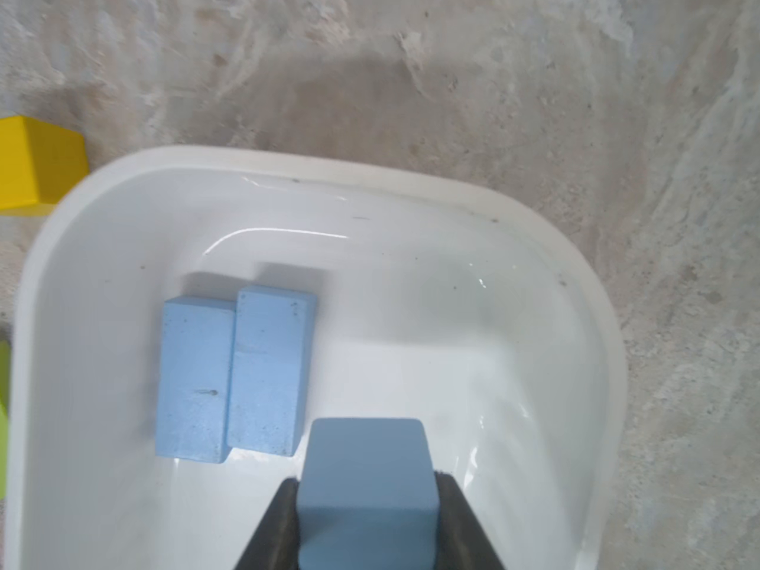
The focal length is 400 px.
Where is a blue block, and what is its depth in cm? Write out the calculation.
Location: (367, 505)
Endpoints: (296, 509), (438, 509)
Apparent size = 438 - 296 = 142 px
Real size ~ 2.7 cm
Distance from the camera = focal length * real size / apparent size = 400 * 2.7 / 142 = 7.6 cm
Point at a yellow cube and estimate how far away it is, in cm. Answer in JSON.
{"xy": [21, 158], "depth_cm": 14.6}
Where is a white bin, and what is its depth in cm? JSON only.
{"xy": [466, 328], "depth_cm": 16.6}
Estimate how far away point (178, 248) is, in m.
0.162
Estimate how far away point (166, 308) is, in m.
0.156
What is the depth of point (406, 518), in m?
0.074
